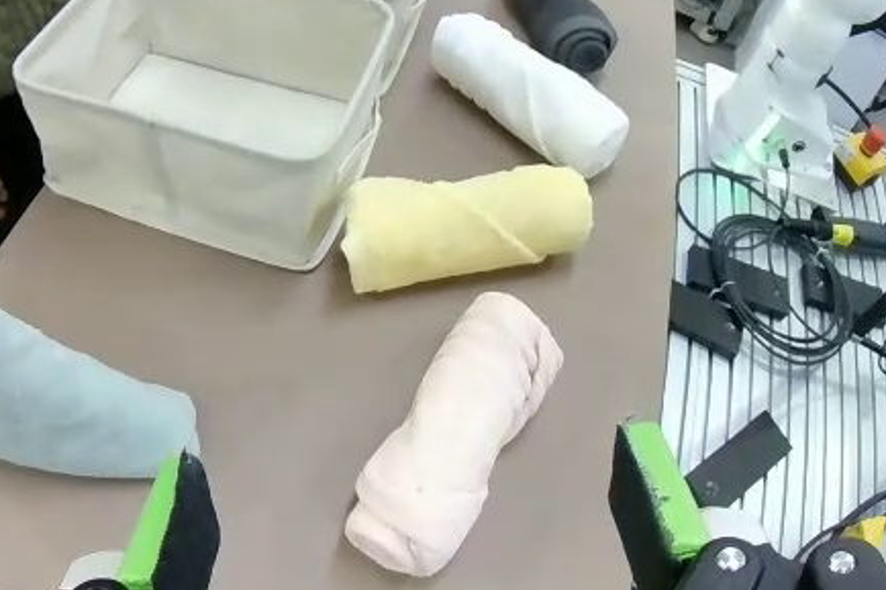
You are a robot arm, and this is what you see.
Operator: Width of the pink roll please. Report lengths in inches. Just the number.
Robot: 2.7
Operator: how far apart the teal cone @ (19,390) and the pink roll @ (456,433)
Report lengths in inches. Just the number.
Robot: 11.3
